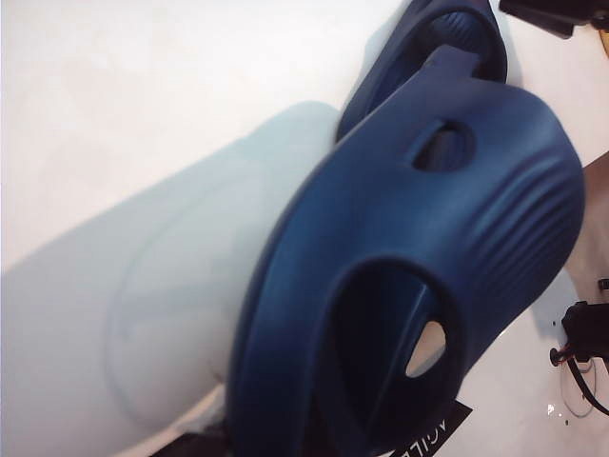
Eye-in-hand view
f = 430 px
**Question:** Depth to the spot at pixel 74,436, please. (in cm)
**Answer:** The estimated depth of the spot at pixel 74,436 from the camera is 20.9 cm.

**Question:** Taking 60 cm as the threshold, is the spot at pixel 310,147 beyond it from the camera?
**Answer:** no

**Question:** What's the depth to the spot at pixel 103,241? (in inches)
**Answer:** Measured from the camera, the spot at pixel 103,241 is 9.2 in away.

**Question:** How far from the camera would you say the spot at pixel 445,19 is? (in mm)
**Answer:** The spot at pixel 445,19 appears at a camera distance of 408 mm.

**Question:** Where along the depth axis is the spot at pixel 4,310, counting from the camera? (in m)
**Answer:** The distance from the camera to the spot at pixel 4,310 is 0.202 m.

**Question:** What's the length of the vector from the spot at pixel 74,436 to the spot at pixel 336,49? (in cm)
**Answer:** From the spot at pixel 74,436 to the spot at pixel 336,49 it is 32.5 cm.

